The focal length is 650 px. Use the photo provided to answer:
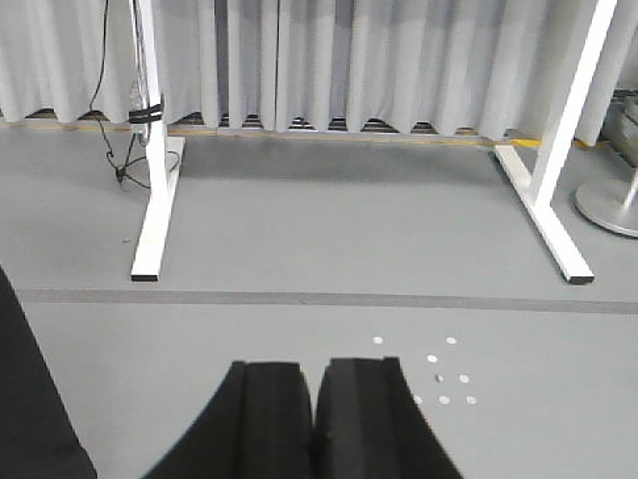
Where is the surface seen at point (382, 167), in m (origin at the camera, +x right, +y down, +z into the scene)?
(0.195, -0.223, 2.006)

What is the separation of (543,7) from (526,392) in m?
1.217

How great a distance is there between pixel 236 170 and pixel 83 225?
0.480m

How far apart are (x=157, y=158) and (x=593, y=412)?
1.152 metres

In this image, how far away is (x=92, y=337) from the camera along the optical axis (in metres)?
1.351

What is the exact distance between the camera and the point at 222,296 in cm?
147.6

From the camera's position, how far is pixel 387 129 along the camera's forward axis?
2.172 meters

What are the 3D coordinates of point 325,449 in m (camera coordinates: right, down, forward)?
(0.001, 0.031, 0.097)

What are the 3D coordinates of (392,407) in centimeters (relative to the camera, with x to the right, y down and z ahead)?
(1.2, 2.7, 10.6)

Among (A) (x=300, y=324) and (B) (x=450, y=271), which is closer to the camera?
(A) (x=300, y=324)

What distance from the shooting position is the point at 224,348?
134.9cm

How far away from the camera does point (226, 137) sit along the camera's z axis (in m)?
2.101

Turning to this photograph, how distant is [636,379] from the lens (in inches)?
53.60

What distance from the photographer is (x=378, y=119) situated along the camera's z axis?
214.6cm

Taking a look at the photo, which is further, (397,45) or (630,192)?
(397,45)

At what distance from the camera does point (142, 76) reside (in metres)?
1.508

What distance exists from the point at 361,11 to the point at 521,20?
0.478 m

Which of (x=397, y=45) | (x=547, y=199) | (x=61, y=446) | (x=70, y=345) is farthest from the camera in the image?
(x=397, y=45)

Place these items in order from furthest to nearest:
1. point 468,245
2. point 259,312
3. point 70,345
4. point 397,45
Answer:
point 397,45, point 468,245, point 259,312, point 70,345

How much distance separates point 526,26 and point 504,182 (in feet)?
1.535

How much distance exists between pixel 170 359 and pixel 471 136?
1318 mm

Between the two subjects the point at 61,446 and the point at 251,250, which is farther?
the point at 251,250

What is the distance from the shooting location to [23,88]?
6.592 ft
